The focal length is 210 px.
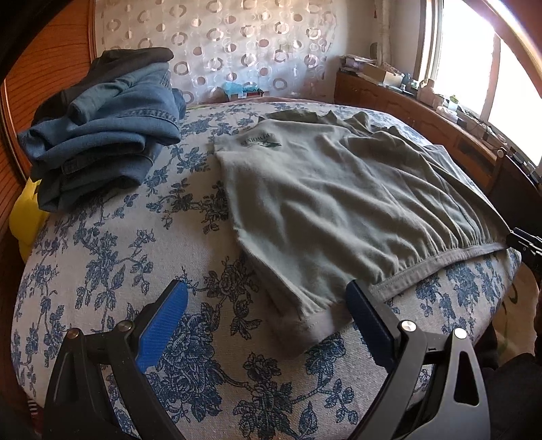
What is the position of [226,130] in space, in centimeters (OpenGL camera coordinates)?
(-5.6, 13.7, -27.0)

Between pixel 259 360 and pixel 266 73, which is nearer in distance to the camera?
pixel 259 360

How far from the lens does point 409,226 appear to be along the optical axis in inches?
5.63

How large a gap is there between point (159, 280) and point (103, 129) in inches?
5.42

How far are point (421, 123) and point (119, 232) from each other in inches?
66.14

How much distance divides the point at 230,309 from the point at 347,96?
7.467ft

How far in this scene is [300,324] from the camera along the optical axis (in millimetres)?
99

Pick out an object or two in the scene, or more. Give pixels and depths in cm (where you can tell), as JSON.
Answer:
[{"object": "patterned curtain", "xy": [220, 47]}, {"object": "blue floral cloth", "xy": [136, 244], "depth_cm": 13.9}]

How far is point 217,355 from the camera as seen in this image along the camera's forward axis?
94mm

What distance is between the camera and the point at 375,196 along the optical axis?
0.17 m

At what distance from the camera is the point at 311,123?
23.8 centimetres

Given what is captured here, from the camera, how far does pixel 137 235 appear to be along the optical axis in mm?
144

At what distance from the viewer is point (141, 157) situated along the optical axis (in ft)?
0.57

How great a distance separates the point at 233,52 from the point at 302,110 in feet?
6.26

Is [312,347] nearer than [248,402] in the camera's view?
No

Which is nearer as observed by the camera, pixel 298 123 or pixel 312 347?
pixel 312 347

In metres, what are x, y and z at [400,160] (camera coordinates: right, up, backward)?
(0.163, 0.082, -0.208)

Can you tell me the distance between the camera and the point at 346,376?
3.37 inches
